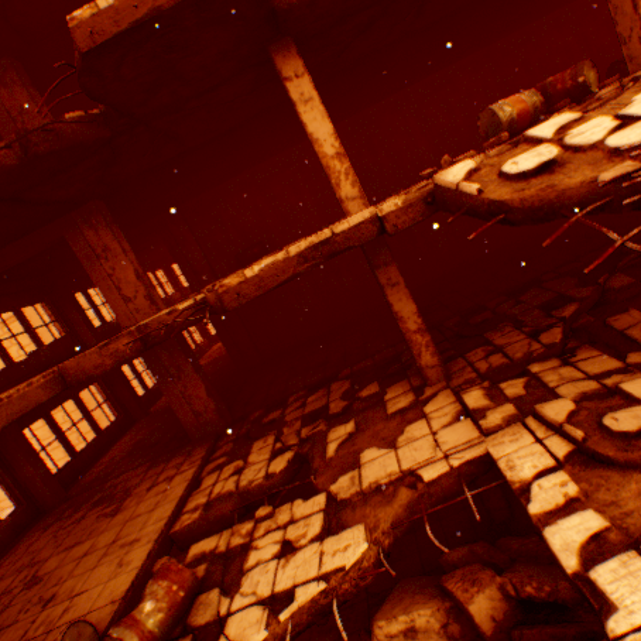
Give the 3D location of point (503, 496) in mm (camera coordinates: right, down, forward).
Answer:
(3305, 3158, 7881)

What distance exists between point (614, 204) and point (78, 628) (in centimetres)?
672

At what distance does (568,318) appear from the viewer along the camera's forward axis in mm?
7566

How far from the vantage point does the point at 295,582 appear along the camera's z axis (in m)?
4.83

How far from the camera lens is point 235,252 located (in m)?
14.9

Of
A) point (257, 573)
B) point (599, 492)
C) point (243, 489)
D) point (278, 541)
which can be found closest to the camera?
point (599, 492)

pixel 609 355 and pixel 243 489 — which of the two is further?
pixel 243 489

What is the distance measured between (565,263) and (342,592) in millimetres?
8464

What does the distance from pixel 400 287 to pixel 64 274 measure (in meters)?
12.6

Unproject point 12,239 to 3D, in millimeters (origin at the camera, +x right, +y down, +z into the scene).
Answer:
(-6222, -1649, 9689)

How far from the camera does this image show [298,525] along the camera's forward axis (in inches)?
226

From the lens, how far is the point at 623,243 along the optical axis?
2832 millimetres

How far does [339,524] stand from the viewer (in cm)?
552

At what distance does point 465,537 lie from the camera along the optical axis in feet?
26.5

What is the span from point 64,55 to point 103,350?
7164 millimetres

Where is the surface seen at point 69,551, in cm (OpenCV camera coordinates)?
(-446, 415, 847)

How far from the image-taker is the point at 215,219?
1470 centimetres

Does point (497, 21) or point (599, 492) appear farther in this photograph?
point (497, 21)

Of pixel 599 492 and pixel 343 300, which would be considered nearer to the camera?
pixel 599 492

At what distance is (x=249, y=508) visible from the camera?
24.6ft

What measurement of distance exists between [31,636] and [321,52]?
31.8ft

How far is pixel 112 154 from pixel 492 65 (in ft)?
37.5

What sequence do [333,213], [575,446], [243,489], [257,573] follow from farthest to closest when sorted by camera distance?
[333,213] > [243,489] > [257,573] > [575,446]
